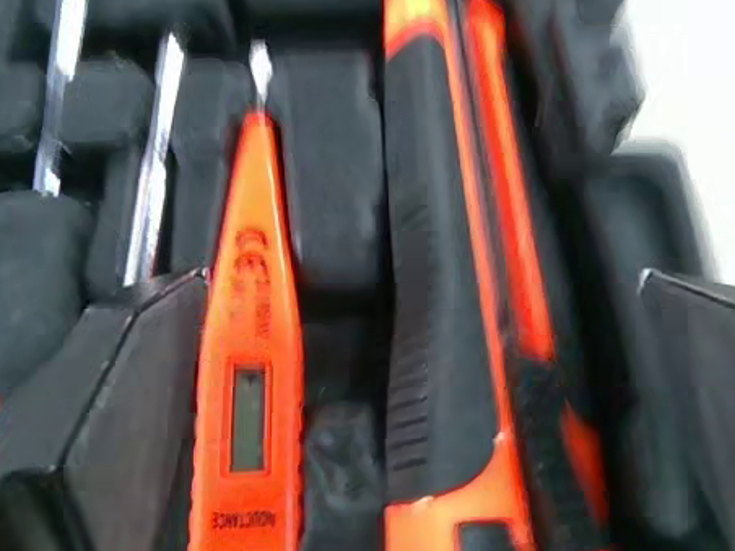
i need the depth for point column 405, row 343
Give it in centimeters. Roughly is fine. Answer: 11 cm.
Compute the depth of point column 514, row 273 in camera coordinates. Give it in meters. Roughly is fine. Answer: 0.11 m.
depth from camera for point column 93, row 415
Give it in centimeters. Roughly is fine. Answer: 7 cm.
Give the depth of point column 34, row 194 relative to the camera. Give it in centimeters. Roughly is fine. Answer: 12 cm.
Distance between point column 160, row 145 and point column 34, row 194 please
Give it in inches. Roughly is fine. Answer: 1 in.
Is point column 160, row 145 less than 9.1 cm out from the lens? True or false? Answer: False.
